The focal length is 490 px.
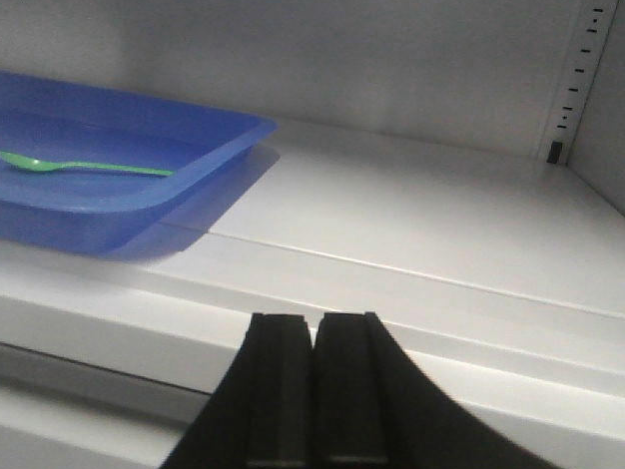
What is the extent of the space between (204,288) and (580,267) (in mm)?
213

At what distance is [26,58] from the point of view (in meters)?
0.64

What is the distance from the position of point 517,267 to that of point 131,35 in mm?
545

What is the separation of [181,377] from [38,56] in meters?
0.62

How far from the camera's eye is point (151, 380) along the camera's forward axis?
19.6cm

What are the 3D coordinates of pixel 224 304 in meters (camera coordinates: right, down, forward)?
(-0.036, 0.028, 0.200)

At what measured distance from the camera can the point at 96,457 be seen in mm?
211

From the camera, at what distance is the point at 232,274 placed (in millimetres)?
219

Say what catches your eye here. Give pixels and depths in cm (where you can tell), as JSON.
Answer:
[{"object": "green spoon", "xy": [36, 165], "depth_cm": 29.5}, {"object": "tray", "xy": [210, 144]}]

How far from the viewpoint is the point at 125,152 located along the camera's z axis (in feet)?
1.18

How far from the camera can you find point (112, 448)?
0.682ft

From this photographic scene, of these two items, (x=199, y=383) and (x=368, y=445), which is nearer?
(x=368, y=445)

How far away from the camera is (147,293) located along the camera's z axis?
0.20 m

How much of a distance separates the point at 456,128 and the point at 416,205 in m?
0.26

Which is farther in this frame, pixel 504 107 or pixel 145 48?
pixel 145 48

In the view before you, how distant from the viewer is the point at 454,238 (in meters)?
0.30

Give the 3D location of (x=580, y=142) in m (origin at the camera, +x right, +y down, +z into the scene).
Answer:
(0.284, -0.098, 0.523)

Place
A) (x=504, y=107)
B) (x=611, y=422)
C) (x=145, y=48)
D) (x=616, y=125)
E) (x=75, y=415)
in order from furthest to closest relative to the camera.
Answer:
1. (x=145, y=48)
2. (x=504, y=107)
3. (x=616, y=125)
4. (x=75, y=415)
5. (x=611, y=422)
